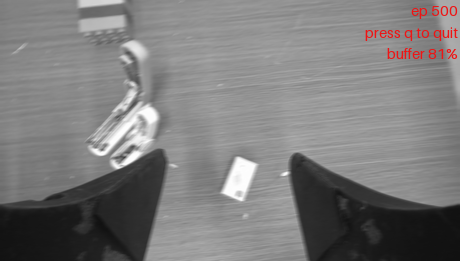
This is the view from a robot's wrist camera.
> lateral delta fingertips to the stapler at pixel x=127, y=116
left 13.8 cm
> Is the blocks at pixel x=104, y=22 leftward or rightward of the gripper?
left
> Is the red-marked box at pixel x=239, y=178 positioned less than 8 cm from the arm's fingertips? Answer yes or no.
no
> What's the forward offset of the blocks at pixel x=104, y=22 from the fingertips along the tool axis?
around 24.6 cm
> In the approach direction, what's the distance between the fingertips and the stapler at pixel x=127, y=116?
around 13.4 cm
